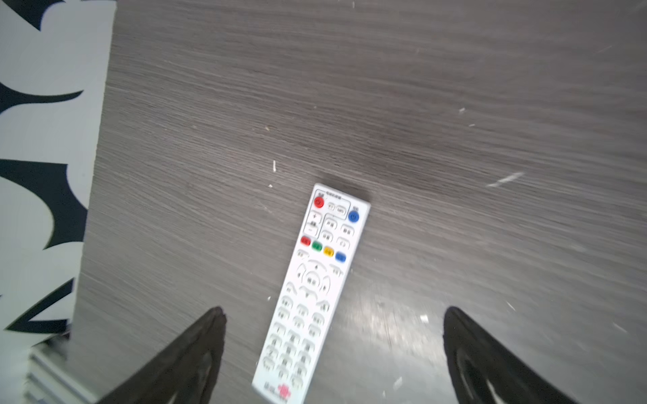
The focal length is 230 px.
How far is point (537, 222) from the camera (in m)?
0.160
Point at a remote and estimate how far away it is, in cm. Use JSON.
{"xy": [315, 287], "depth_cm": 18.6}
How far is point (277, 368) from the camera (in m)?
0.194
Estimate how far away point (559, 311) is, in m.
0.159
